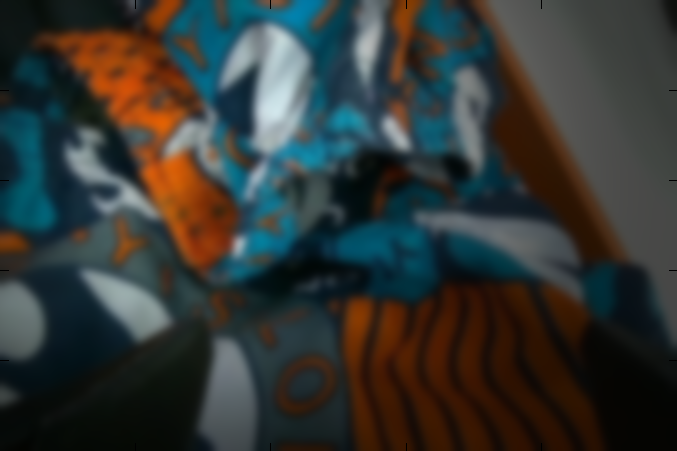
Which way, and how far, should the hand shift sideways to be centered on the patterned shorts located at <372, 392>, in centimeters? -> Left by 0.8cm.
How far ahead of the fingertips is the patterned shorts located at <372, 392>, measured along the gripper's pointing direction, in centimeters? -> About 0.8cm.
